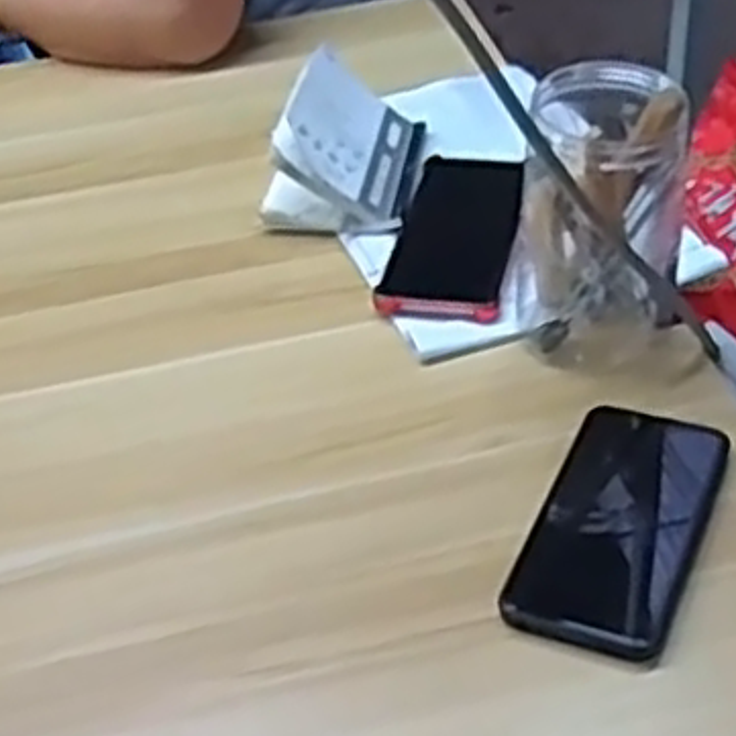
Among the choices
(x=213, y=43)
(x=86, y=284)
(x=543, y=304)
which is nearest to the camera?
(x=543, y=304)

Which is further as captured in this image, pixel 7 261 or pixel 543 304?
pixel 7 261

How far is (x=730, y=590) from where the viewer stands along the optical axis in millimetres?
585

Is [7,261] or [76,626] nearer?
[76,626]

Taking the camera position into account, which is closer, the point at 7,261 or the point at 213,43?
the point at 7,261

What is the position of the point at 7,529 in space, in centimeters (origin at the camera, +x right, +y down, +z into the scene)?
(-19.0, 8.5, 66.3)

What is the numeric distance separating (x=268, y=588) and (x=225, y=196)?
0.350m

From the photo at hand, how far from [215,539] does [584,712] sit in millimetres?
204

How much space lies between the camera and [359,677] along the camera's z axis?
564 mm

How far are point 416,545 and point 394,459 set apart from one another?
57 millimetres

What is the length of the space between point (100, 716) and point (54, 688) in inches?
1.15

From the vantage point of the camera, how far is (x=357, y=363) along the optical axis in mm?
733

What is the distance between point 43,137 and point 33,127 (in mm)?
16

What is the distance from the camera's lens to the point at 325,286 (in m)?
0.793

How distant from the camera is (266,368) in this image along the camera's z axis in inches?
28.79

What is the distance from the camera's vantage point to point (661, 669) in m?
0.558

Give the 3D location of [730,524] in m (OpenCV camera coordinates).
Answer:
(0.181, 0.079, 0.620)

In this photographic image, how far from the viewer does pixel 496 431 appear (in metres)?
0.666

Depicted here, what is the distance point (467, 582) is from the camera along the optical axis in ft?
1.966

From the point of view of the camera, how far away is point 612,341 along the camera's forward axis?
740 millimetres

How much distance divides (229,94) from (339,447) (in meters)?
0.389

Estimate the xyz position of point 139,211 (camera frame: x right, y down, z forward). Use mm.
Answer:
(-155, -106, 866)

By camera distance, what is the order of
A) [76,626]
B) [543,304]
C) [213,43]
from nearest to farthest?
[76,626], [543,304], [213,43]
